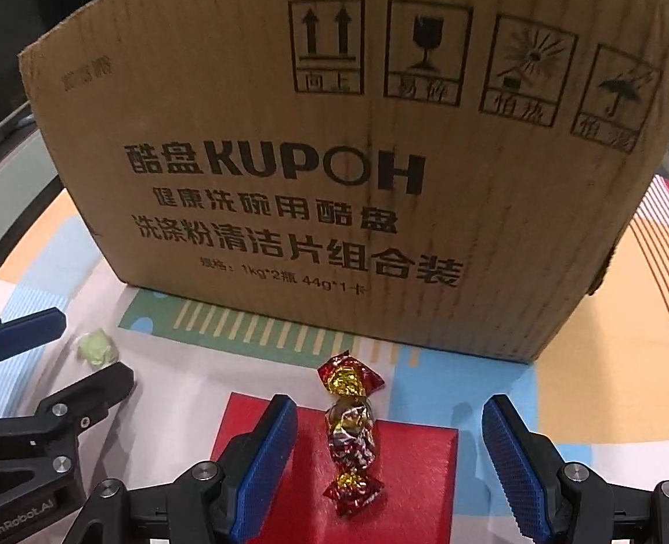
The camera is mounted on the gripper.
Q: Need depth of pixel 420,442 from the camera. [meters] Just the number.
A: 0.121
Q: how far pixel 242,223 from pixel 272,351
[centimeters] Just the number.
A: 6.1
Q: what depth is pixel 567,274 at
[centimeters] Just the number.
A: 9.6
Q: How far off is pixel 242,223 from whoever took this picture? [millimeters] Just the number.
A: 124
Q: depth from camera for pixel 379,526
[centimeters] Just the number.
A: 10.1
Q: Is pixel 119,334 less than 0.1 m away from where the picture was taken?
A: no
